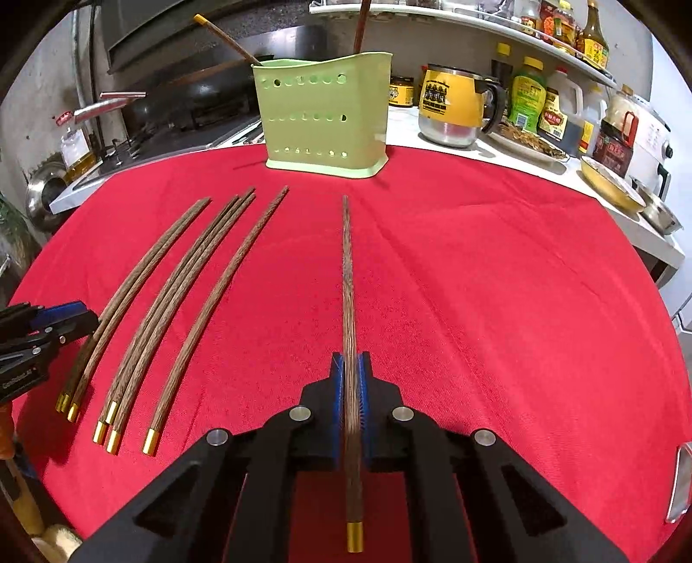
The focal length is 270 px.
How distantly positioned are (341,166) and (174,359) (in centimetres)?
23.6

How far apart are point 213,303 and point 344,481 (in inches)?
5.07

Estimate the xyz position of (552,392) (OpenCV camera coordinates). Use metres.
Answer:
(0.119, 0.057, 0.115)

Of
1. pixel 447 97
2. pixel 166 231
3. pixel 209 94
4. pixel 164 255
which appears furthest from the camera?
pixel 209 94

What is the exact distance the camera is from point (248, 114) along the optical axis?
0.510 m

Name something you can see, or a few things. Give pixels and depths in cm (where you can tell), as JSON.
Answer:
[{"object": "yellow mug", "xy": [450, 104], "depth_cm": 28.9}, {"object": "single chopstick", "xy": [348, 269], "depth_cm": 17.6}, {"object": "green perforated holder", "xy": [327, 117], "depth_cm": 21.9}, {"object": "yellow dish", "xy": [610, 182]}]

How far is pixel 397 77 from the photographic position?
52.6 cm

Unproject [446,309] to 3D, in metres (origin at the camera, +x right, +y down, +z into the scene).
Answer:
(0.059, 0.009, 0.154)

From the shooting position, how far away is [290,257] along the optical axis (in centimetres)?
18.5

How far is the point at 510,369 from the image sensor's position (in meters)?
0.127

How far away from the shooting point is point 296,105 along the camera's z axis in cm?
21.6

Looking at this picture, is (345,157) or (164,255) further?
(345,157)

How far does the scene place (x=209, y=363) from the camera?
0.133 metres

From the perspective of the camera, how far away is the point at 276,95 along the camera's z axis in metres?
0.212

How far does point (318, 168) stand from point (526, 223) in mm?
226

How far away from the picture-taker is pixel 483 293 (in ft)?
0.531

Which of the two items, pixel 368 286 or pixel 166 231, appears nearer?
pixel 368 286

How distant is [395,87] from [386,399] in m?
0.730
